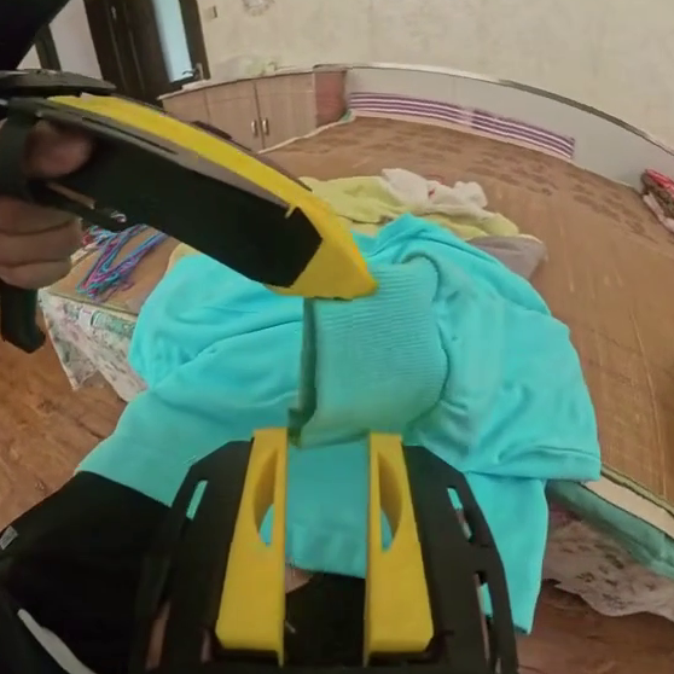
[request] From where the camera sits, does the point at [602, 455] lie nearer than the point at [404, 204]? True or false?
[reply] true
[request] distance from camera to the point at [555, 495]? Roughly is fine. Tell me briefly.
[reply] Around 35 cm.
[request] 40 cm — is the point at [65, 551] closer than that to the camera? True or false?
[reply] true
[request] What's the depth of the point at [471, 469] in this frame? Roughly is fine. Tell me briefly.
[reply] 29 cm.
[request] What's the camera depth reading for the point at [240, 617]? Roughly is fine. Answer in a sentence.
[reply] Its depth is about 5 cm.
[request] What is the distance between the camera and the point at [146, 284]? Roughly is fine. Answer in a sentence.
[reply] Its depth is about 64 cm.
